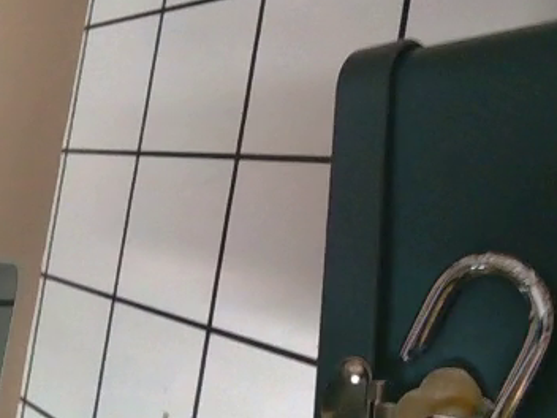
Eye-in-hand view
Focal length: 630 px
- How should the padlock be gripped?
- Gently, by its body.
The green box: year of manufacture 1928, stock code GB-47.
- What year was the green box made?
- The green box was made in 1928.
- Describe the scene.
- A dark green box with a metal latch stands in front of a white tiled wall with dark grout lines. A padlock with a shiny, open shackle is near the bottom right. A plain beige-brown surface is visible along the left side.
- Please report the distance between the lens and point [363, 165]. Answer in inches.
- 6 inches.
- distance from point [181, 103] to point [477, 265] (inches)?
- 12 inches.
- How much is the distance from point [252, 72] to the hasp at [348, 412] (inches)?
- 11 inches.
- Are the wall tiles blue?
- No, they're white.
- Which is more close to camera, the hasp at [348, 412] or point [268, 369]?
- The hasp at [348, 412].
